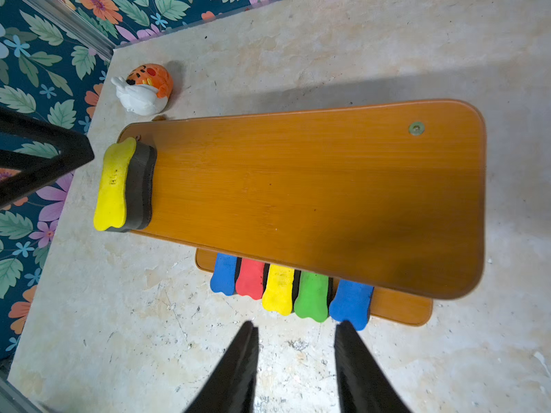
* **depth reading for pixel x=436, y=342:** 0.211 meters
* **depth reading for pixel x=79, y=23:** 0.594 meters
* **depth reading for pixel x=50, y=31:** 0.574 meters
